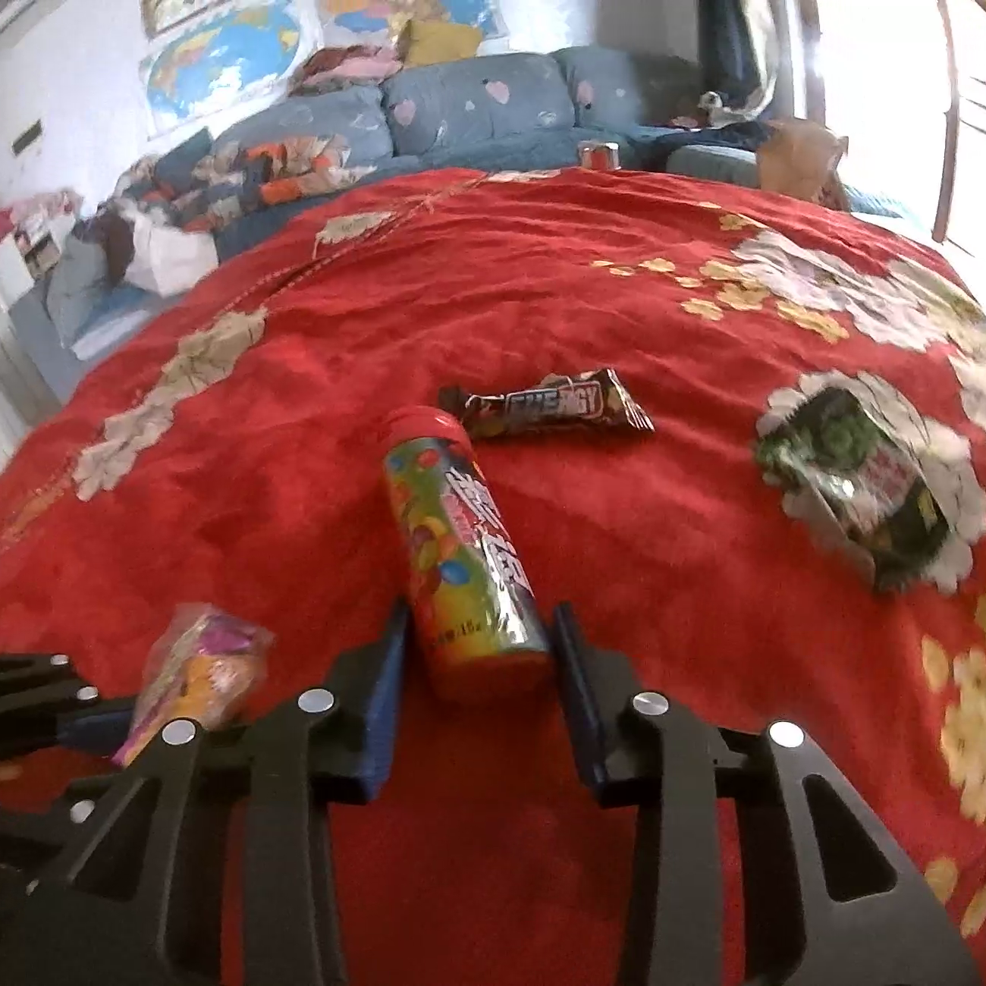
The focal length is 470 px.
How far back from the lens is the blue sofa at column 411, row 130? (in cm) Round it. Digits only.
170
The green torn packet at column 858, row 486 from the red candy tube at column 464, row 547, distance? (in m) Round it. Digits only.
0.13
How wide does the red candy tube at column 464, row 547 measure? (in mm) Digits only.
28
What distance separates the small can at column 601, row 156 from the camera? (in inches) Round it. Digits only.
22
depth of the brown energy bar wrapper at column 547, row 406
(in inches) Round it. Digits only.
6
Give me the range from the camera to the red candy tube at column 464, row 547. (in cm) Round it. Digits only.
12
